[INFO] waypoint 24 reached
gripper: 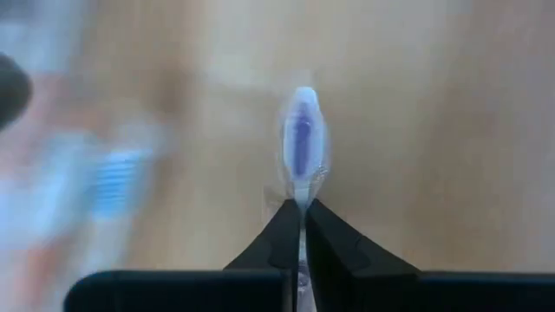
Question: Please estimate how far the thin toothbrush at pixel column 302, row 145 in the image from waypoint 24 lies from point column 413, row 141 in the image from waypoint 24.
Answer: 4.0 cm.

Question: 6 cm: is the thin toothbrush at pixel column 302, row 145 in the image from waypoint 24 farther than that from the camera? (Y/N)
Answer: Y.

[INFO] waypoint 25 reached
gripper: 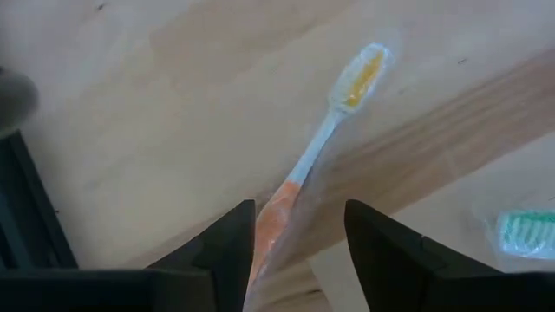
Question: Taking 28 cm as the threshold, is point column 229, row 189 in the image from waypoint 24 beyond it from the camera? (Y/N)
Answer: N.

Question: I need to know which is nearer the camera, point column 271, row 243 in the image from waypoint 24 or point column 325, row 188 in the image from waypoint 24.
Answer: Point column 271, row 243 in the image from waypoint 24.

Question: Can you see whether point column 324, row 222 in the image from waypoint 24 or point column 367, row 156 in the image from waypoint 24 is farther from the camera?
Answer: Point column 367, row 156 in the image from waypoint 24.

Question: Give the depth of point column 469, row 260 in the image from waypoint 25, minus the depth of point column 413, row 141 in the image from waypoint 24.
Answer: -3.9 cm.

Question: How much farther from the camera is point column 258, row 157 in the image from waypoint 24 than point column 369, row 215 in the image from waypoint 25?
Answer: 2.2 cm.

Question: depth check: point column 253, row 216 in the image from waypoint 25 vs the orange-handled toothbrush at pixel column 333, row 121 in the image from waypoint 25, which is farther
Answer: The orange-handled toothbrush at pixel column 333, row 121 in the image from waypoint 25.

